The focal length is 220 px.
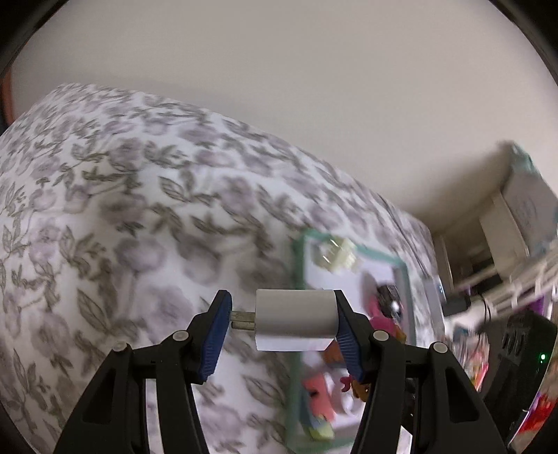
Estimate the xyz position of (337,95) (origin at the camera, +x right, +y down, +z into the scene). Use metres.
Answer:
(0.116, -0.285, 0.342)

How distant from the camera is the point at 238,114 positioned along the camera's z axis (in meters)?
0.394

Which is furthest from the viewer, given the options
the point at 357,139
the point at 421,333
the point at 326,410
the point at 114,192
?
the point at 357,139

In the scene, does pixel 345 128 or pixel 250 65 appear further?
pixel 345 128

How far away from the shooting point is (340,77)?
31.1 centimetres

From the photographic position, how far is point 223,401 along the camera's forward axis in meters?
0.175

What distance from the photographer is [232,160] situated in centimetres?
33.8

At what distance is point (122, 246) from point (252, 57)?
394 mm

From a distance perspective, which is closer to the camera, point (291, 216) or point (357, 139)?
point (291, 216)

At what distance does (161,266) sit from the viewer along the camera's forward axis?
219mm

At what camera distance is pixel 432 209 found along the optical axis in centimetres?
52.3

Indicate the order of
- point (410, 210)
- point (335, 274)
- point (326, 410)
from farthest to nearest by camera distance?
point (410, 210) > point (335, 274) > point (326, 410)

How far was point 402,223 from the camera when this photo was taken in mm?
485

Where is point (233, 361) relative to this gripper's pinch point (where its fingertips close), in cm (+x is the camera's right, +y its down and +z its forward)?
(-4.8, 9.6, 7.3)

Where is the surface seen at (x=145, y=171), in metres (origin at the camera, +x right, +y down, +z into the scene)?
(-0.196, -0.102, 0.262)

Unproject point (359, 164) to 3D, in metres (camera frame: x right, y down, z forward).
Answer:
(0.189, -0.177, 0.453)

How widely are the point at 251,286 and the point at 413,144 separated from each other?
0.459m

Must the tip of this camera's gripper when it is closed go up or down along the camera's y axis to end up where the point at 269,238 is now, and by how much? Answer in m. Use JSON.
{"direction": "up", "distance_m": 0.038}

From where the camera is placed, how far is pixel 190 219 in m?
0.260

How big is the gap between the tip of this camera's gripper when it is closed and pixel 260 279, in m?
0.136

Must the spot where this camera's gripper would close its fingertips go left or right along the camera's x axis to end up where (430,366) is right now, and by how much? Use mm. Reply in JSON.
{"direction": "right", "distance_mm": 55}

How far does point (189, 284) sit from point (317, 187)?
0.286m

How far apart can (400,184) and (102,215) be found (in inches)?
24.20

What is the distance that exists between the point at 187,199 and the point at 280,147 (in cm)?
22.8

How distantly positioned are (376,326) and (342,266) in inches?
5.72

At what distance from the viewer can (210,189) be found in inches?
11.61

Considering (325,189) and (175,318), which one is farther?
(325,189)
